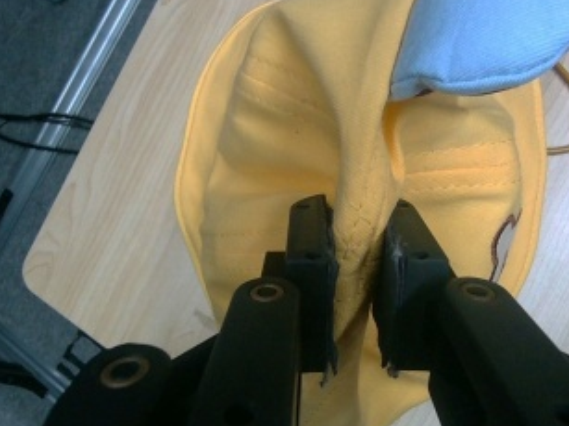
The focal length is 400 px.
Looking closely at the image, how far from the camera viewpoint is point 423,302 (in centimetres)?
7.9

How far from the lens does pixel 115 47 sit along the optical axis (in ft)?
3.775

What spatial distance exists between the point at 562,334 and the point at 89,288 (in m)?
0.421

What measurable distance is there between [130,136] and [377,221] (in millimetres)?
367

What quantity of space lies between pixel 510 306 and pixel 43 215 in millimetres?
1338

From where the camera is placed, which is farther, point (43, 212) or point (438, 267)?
point (43, 212)

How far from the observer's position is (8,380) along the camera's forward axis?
1121mm

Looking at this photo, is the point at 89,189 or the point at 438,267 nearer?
the point at 438,267

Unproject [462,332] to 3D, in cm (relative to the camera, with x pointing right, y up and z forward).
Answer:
(2.9, -2.0, 6.4)

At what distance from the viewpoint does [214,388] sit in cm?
5.3

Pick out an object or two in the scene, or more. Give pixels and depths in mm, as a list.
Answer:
- yellow fabric [358, 245]: 90 mm

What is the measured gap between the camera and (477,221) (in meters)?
0.118

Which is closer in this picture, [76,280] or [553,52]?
[553,52]

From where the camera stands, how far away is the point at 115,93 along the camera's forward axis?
0.413 m

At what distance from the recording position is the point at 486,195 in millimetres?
118

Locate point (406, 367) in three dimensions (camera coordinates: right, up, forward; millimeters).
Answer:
(26, -33, 83)

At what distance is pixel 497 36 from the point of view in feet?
0.251

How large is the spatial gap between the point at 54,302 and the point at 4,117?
3.589 feet
